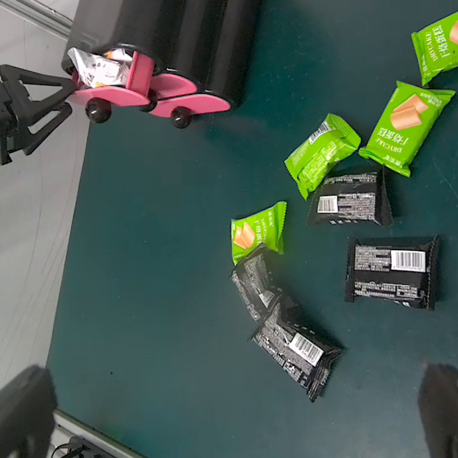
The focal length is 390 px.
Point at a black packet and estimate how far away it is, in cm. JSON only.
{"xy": [393, 266], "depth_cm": 32.4}
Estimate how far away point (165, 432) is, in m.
0.47
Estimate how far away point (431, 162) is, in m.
0.34
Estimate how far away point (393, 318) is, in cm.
32.9
